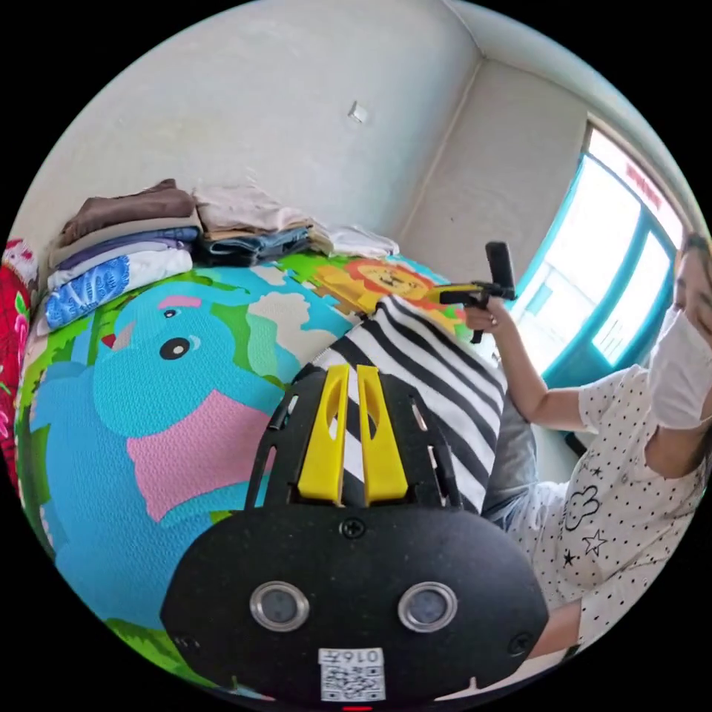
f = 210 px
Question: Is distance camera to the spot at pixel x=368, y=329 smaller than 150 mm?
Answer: no

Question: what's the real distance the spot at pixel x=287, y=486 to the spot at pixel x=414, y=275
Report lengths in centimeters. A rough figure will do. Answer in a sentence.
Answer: Between the spot at pixel x=287, y=486 and the spot at pixel x=414, y=275, the distance is 92 cm.

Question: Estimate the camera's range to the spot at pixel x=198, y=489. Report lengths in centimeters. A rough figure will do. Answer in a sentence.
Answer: Looking through the camera, the spot at pixel x=198, y=489 is about 14 cm away.

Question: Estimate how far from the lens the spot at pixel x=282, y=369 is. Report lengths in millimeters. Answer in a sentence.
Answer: The spot at pixel x=282, y=369 is at a depth of 284 mm.

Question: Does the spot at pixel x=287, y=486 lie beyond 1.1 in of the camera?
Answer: yes

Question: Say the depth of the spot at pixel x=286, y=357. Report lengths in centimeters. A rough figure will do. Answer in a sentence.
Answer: The spot at pixel x=286, y=357 appears at a camera distance of 30 cm.

